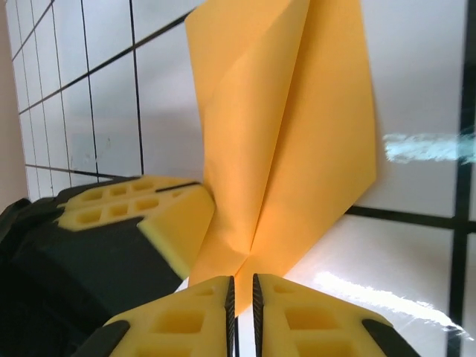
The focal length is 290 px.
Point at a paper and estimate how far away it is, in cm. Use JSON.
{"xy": [281, 74], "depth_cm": 11.2}
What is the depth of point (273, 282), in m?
0.081
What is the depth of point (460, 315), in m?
0.090
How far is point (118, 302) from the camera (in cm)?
12.2
